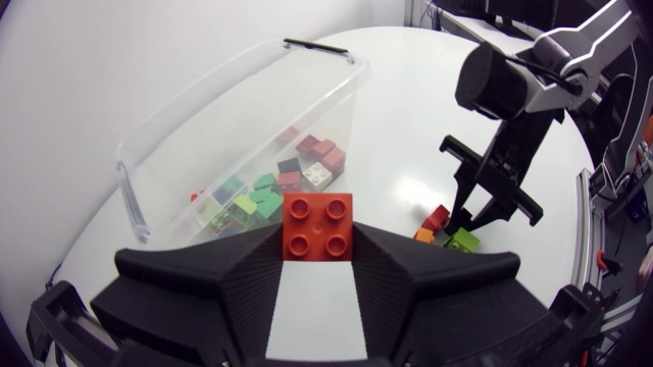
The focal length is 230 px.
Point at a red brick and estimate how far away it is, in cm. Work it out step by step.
Location: (317, 224)
Edges: (317, 193), (317, 261)
Apparent span = 261 - 193 = 68 px
True span ≈ 2.9 cm
Distance from the camera = focal length * true span / apparent span = 230 * 2.9 / 68 = 9.8 cm
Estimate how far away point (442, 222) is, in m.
0.26
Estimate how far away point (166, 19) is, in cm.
34.7
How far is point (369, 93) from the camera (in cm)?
48.6
